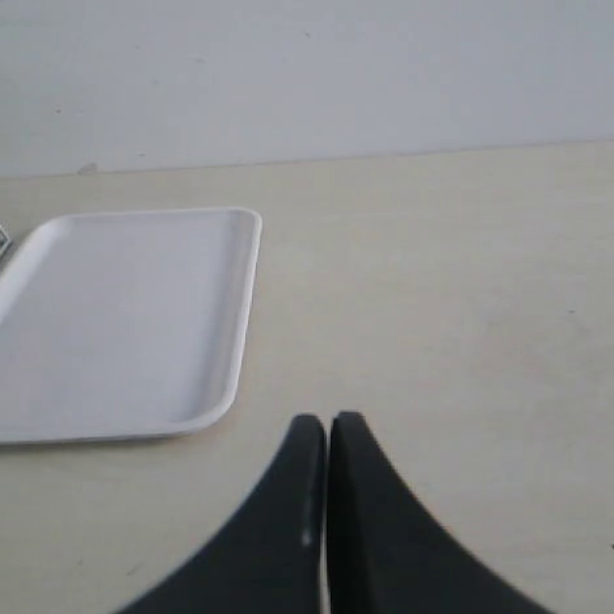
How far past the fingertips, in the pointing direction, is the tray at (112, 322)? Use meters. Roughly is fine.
Still 0.31 meters.
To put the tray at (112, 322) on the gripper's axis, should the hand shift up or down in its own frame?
Move down.
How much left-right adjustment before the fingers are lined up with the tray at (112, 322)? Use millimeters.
148 millimeters to the left, roughly.
